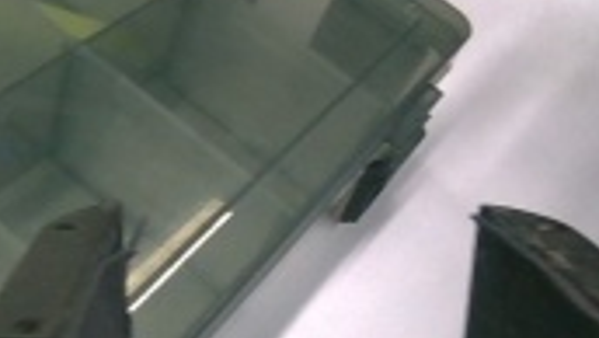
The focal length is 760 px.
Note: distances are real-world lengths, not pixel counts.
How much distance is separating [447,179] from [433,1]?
0.06m

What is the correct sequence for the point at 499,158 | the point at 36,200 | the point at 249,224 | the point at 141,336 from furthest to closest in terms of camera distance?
the point at 499,158, the point at 36,200, the point at 249,224, the point at 141,336

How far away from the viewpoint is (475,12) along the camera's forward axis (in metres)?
0.32

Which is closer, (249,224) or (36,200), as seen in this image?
(249,224)

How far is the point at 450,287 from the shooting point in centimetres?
22.4

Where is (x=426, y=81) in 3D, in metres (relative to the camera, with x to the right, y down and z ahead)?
(0.033, -0.023, 0.210)

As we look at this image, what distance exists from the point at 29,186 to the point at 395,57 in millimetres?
103

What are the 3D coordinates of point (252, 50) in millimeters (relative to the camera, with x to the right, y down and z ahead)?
(-13, -32, 208)

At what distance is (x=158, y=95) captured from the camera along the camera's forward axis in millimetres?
224

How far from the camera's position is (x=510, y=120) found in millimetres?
285

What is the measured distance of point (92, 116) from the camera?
7.11 inches

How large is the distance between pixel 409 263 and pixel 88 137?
99 mm

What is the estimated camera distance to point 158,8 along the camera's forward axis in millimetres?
198

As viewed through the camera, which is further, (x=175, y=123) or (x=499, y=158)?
(x=499, y=158)

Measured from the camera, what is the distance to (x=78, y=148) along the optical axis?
0.19 metres

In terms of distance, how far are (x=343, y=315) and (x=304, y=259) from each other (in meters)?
0.02

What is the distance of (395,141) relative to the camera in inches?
7.99
